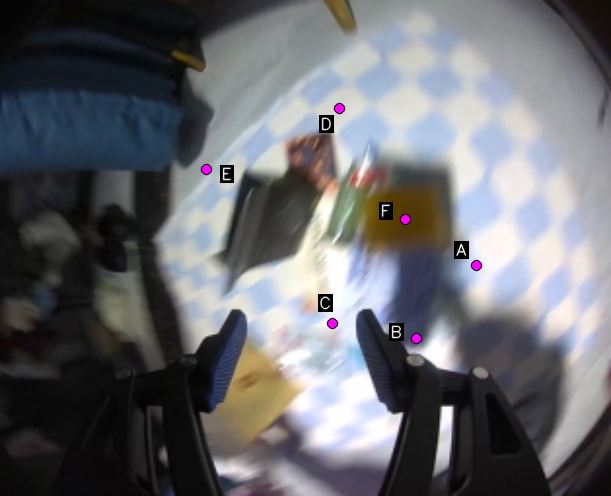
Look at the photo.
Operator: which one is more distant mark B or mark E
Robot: mark E
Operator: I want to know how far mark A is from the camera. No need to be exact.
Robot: 8 in
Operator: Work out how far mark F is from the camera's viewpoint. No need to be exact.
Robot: 9 in
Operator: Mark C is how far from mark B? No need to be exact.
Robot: 4 in
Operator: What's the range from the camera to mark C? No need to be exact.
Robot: 12 in
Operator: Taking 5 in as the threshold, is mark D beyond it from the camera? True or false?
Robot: true
